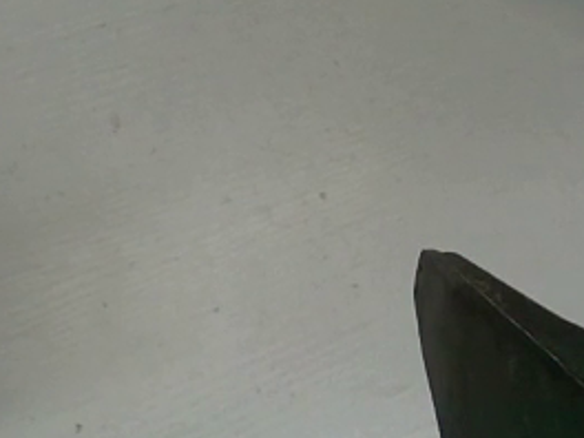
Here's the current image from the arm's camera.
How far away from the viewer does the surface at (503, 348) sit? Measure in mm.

110 mm or so.

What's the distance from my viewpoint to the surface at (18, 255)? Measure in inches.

12.7 in.

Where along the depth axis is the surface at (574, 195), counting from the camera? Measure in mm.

I'd say 392 mm.

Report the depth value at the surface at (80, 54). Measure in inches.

13.5 in from the camera.

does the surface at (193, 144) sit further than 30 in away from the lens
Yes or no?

No

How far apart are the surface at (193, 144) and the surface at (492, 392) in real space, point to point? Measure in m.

Roughly 0.249 m.

